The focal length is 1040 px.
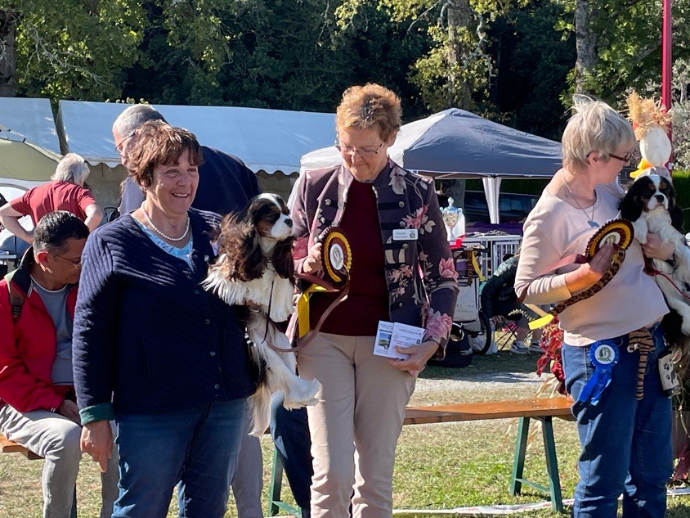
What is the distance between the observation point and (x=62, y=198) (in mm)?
7111

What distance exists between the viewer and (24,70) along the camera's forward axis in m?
25.8

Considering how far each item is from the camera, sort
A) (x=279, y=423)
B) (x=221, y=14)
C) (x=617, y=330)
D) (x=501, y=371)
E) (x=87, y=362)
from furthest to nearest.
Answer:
(x=221, y=14), (x=501, y=371), (x=279, y=423), (x=617, y=330), (x=87, y=362)

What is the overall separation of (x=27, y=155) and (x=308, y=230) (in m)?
12.1

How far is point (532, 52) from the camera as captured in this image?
39.2 m

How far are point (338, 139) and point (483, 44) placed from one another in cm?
2426

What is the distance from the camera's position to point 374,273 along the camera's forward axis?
11.5 ft

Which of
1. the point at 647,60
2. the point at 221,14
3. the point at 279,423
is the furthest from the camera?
the point at 221,14

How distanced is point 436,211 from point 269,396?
0.93 meters

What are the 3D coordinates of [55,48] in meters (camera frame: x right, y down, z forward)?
(-6.87, -4.98, 24.64)

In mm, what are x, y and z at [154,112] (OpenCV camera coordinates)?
(-761, -583, 4138)

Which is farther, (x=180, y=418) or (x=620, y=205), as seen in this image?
(x=620, y=205)

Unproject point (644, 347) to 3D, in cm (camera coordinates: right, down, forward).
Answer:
(103, 30, 354)

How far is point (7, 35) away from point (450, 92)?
10.7 m

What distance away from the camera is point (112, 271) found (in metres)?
2.87

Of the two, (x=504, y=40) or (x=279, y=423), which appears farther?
(x=504, y=40)

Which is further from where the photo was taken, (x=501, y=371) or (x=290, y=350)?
(x=501, y=371)

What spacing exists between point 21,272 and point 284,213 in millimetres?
1468

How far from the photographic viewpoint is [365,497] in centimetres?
353

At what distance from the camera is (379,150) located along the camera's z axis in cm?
350

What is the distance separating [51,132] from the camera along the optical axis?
19.7 metres

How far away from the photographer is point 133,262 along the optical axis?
2890 millimetres

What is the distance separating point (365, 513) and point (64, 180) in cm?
471
